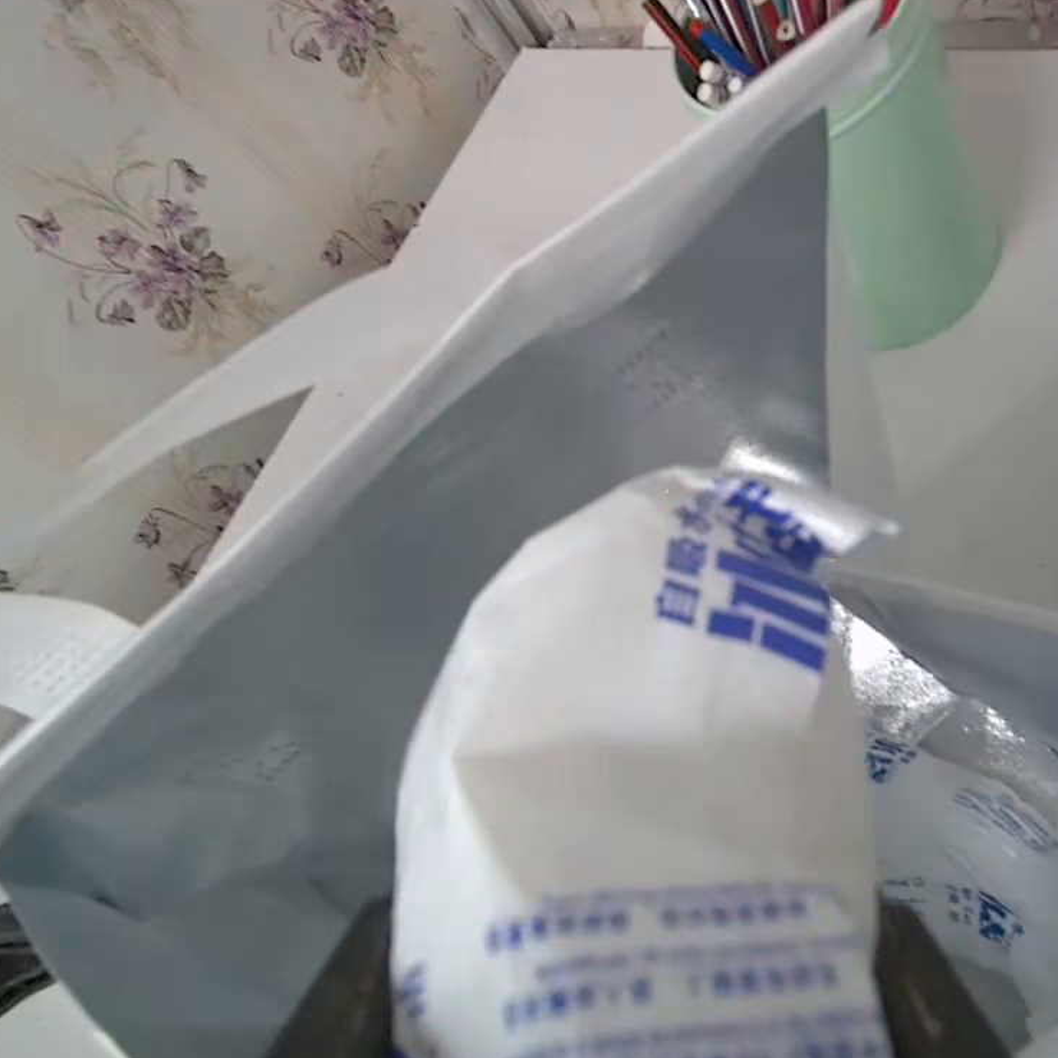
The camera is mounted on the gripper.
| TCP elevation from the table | 302 mm |
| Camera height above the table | 398 mm |
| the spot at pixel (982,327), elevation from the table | 0 mm |
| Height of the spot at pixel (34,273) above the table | 166 mm |
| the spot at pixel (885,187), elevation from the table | 98 mm |
